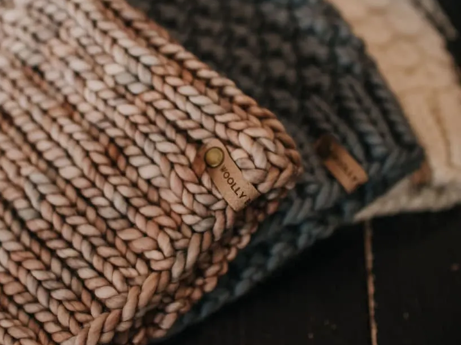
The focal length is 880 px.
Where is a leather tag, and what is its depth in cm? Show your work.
Pixel: (225, 175)
Opposite edges: (203, 146), (248, 204)
Apparent size = sqrt((248 - 203)^2 + (204 - 146)^2) = 73 px
Real size ≈ 3.7 cm
Depth = focal length * real size / apparent size = 880 * 3.7 / 73 = 44.6 cm
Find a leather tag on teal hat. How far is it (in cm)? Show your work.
Pixel: (340, 164)
Opposite edges: (318, 138), (360, 185)
Apparent size = sqrt((360 - 318)^2 + (185 - 138)^2) = 63 px
Real size ≈ 3.5 cm
Depth = focal length * real size / apparent size = 880 * 3.5 / 63 = 48.9 cm
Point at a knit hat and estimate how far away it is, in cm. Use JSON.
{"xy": [272, 70], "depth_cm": 51.4}
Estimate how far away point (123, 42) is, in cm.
48.1
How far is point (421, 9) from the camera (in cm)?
59.1
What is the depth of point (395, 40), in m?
0.57
